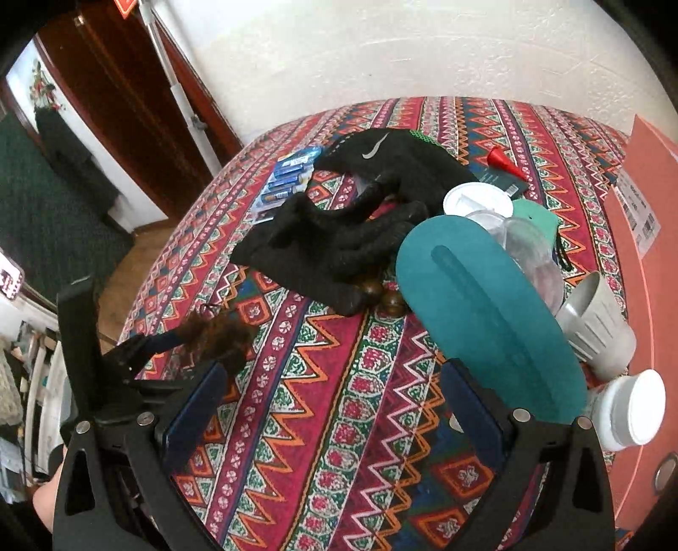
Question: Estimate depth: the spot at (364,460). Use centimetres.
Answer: 19.5

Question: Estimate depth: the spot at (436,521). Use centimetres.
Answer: 15.6

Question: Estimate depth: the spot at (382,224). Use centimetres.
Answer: 26.2

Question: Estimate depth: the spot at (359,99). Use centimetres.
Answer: 55.8

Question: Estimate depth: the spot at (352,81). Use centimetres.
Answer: 58.3

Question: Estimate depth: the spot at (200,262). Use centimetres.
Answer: 37.7

